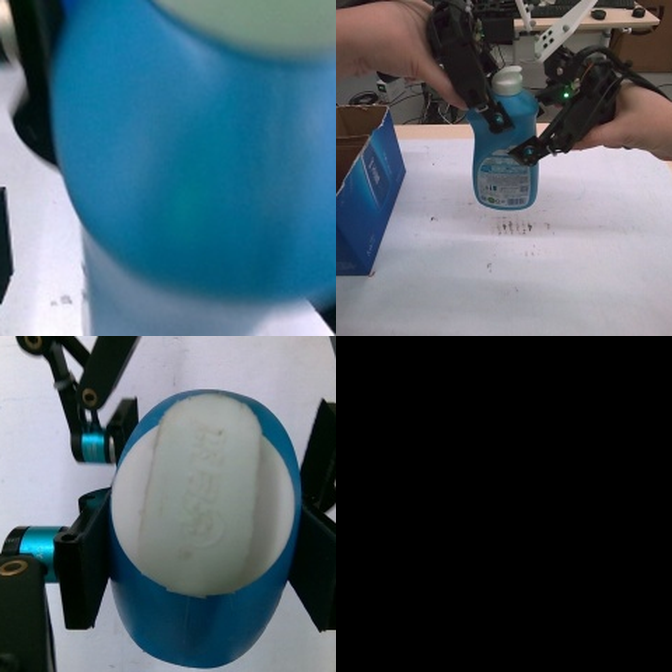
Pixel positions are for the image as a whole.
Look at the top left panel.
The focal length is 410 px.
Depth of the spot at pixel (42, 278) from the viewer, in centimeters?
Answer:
30.6cm
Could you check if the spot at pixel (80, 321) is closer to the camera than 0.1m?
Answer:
Nope
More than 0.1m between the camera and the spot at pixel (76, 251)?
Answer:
Yep
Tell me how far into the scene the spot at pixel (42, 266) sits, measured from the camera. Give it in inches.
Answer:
12.2in
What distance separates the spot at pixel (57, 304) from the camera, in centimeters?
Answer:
29.7cm
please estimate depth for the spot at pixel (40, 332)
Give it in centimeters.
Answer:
28.5cm
